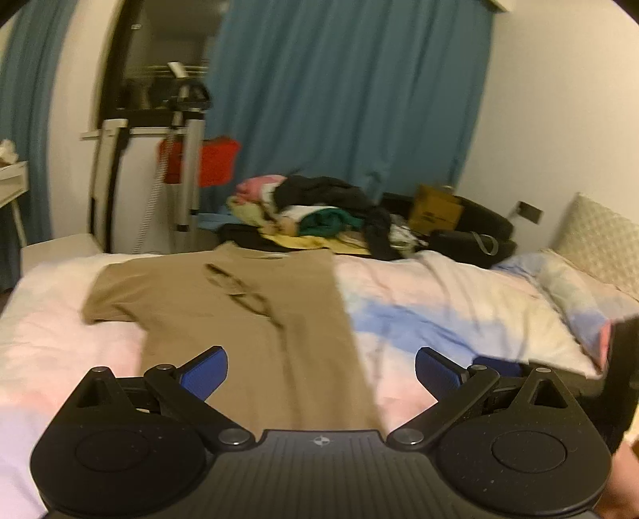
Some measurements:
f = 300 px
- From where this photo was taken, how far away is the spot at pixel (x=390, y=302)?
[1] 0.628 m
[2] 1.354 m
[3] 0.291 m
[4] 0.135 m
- [1]
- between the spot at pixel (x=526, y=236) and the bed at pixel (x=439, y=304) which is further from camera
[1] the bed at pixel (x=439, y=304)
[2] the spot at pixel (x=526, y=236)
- [2]
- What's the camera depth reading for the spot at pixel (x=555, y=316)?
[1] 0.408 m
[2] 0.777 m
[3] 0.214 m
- [2]
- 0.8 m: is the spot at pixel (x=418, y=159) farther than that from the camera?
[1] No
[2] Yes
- [2]
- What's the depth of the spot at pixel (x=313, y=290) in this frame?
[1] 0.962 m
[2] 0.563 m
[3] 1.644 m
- [2]
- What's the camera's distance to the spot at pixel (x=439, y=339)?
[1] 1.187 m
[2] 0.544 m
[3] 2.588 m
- [2]
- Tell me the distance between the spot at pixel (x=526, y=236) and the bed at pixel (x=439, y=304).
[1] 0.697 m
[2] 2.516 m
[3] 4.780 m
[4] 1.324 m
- [4]
